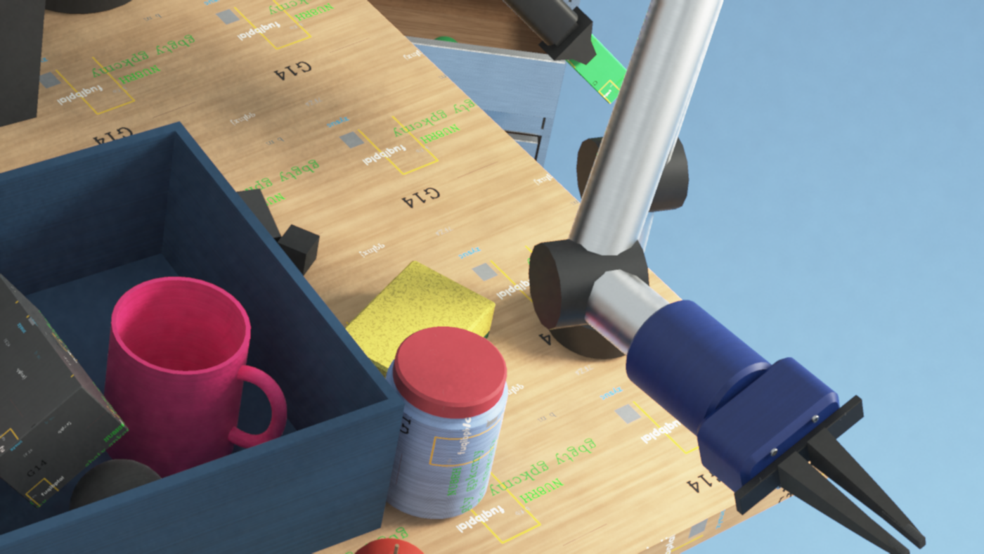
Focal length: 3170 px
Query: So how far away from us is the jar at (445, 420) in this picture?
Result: 2.07 m
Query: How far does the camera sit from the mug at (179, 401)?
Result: 2.07 m
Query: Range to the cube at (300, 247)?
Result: 2.28 m
